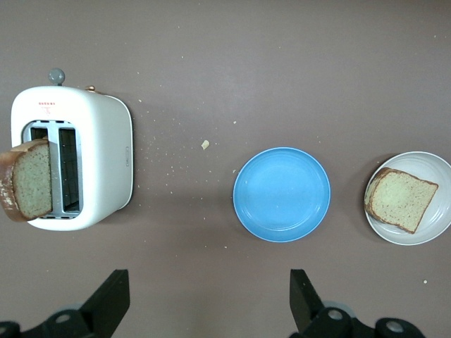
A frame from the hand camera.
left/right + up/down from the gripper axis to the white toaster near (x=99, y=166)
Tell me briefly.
It's 18.8 centimeters to the left and 4.8 centimeters up.
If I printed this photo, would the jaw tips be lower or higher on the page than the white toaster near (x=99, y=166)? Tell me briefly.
In the photo, the jaw tips appear lower than the white toaster near (x=99, y=166).
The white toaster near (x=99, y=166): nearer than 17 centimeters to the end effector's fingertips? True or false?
false
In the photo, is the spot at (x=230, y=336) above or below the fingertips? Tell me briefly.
In the photo, the spot at (x=230, y=336) is below the fingertips.
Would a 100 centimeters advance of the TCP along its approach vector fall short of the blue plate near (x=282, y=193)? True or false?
false
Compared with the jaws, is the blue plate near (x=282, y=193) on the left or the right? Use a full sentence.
Relative to the gripper, the blue plate near (x=282, y=193) is on the right.
